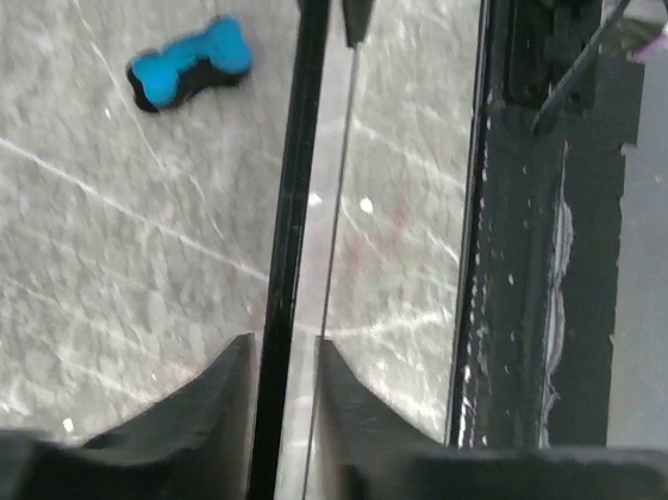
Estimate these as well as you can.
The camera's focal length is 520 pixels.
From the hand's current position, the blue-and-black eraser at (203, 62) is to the left.
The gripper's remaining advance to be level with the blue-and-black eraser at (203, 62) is 23 cm.
